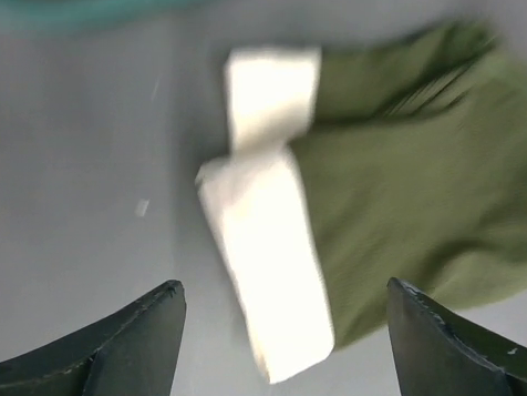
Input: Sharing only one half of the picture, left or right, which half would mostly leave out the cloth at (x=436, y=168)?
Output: Left
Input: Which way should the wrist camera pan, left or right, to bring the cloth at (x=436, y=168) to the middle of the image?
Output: Right
